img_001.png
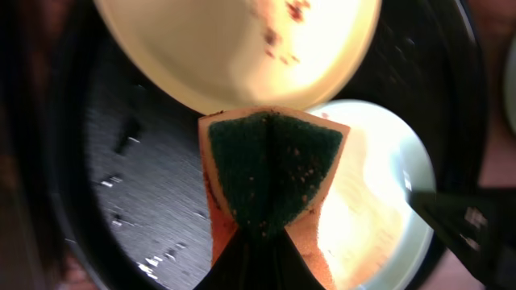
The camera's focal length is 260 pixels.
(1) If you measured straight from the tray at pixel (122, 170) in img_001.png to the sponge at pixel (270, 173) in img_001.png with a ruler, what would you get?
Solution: about 13.2 centimetres
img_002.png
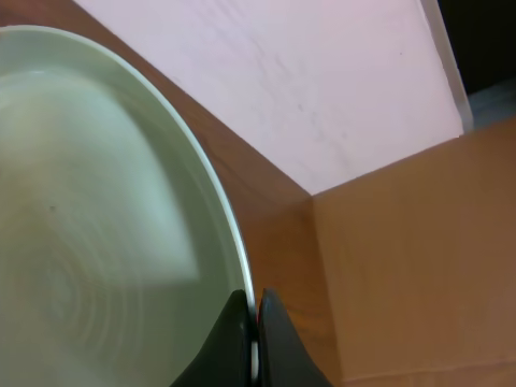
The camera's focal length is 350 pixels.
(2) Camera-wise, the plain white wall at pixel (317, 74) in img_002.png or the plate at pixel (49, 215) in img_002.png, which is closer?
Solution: the plate
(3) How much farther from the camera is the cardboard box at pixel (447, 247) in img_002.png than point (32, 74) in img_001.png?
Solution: 50.6 centimetres
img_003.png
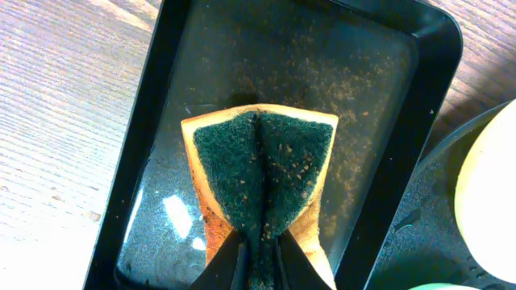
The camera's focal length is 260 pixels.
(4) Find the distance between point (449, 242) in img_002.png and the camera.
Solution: about 65.8 centimetres
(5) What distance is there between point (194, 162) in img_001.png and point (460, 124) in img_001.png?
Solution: about 26.0 centimetres
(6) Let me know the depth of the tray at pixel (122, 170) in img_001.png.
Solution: about 17.2 centimetres
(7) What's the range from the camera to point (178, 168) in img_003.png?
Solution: about 19.8 centimetres
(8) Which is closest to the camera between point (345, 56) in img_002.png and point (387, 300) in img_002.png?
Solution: point (345, 56) in img_002.png
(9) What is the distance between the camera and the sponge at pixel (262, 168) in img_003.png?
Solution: about 9.0 centimetres
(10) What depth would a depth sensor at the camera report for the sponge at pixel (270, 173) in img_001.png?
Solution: about 8.0 centimetres
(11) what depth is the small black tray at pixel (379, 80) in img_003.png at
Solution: about 20.3 centimetres
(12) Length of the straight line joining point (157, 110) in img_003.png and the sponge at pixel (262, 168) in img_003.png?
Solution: about 12.6 centimetres
